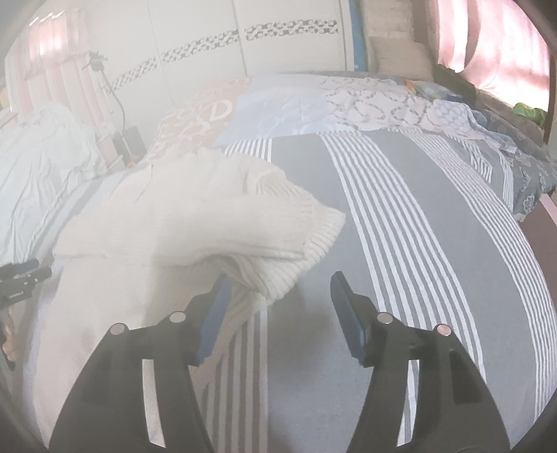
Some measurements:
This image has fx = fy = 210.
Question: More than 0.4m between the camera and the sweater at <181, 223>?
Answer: No.

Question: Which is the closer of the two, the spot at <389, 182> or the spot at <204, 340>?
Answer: The spot at <204, 340>.

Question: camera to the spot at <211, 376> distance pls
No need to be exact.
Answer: Roughly 0.12m.

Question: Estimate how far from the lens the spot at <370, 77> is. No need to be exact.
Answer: Roughly 1.43m.

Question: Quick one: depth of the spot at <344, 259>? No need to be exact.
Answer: Roughly 0.18m.

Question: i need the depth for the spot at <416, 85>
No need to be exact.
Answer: Roughly 1.35m.

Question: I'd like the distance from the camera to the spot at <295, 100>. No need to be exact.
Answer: Roughly 0.88m.

